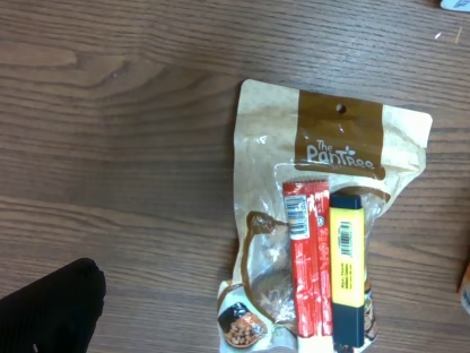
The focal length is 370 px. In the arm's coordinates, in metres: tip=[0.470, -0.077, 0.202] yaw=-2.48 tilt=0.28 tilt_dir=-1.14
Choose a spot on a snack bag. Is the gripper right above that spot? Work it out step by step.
Snack bag: pixel (348, 143)
Spot straight below the gripper: (272, 154)
Error right in the picture ≈ 0.057 m
Error up in the picture ≈ 0.006 m
Picture right, in the arm's axes = (cos(yaw), sin(yaw)) = (cos(-2.48), sin(-2.48)) = (-0.789, -0.614)
Picture up, in the arm's axes = (-sin(yaw), cos(yaw)) = (0.614, -0.789)
Move = error right × picture right + error up × picture up = 0.057 × (-0.789, -0.614) + 0.006 × (0.614, -0.789) = (-0.041, -0.040) m
New position = tip + move = (0.470, -0.077) + (-0.041, -0.040) = (0.429, -0.117) m
Length of the move = √((-0.041)² + (-0.040)²) = 0.057 m
Lined up (within 0.02 m)? 0.057 ≥ 0.02, so no
